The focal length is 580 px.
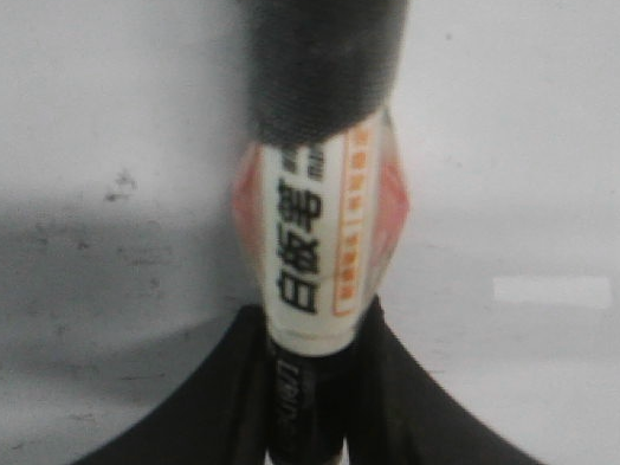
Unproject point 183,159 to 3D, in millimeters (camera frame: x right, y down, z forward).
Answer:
(-22, -13, 99)

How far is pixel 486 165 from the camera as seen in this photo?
0.101m

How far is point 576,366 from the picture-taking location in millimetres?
123

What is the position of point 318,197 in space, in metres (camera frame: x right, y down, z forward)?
(0.001, -0.005, 0.077)

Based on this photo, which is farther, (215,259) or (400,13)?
(215,259)

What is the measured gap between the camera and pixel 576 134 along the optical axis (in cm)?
9.8

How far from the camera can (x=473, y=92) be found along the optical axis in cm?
9.4

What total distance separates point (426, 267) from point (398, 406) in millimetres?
35

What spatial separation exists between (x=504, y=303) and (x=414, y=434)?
49 millimetres

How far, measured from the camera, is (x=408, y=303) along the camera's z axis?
0.376 feet

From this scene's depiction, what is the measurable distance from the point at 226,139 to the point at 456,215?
0.043 metres

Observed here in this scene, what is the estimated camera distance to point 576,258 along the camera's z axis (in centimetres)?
11.0

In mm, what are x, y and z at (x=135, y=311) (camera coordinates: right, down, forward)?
(-35, 16, 117)

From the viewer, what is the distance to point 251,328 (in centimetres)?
10.7

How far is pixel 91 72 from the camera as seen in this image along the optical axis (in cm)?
9.2

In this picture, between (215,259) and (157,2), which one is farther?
(215,259)

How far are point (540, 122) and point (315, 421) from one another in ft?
0.207

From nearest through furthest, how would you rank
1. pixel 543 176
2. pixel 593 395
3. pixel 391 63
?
pixel 391 63
pixel 543 176
pixel 593 395

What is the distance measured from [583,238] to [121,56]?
8.7 cm

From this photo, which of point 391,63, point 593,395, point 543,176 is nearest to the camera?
point 391,63

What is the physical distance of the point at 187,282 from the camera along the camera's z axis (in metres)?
0.113

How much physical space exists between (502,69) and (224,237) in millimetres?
56
